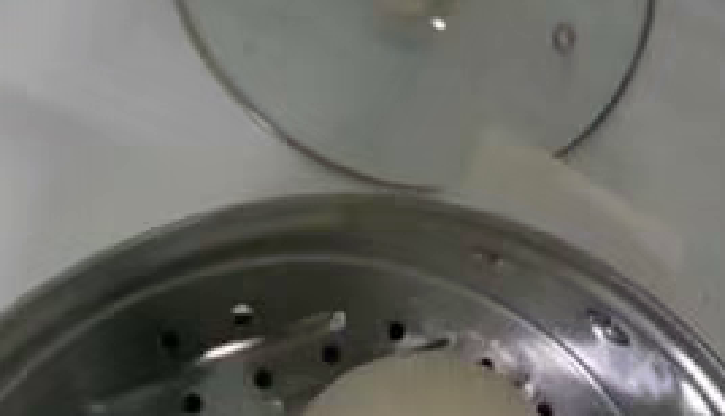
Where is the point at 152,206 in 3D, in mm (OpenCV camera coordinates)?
(-104, 0, 444)

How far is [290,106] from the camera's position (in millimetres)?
467

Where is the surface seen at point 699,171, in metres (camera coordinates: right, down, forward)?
(0.196, -0.020, 0.516)

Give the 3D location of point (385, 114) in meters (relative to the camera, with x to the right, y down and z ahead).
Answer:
(0.012, -0.048, 0.477)

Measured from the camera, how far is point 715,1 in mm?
541

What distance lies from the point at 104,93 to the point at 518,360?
0.841ft

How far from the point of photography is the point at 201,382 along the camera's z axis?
28.9 centimetres

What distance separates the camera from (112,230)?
43.6cm

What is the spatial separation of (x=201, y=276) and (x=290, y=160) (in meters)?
0.179

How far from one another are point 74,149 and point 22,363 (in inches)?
7.73

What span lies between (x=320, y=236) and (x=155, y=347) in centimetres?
6.6

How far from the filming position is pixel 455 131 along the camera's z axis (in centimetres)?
48.3

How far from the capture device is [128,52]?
1.504 feet

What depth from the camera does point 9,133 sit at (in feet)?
1.434

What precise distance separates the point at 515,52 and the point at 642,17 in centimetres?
8.4

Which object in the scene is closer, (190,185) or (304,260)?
(304,260)

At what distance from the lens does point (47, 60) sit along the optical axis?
0.449 metres

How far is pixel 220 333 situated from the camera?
29.4cm

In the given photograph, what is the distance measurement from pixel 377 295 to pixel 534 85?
0.234 m
